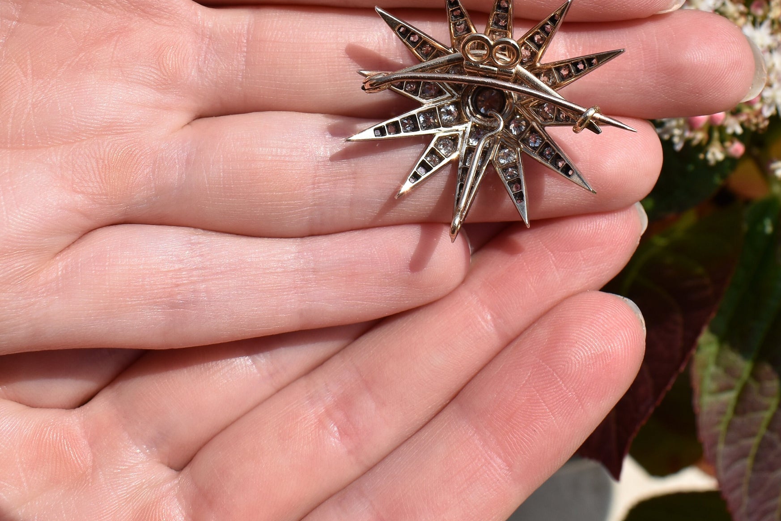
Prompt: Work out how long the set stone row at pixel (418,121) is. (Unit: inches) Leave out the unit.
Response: 0.6

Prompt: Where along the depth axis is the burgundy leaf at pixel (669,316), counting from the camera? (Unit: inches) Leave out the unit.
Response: 7.9

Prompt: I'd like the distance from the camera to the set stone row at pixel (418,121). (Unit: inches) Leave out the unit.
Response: 7.1

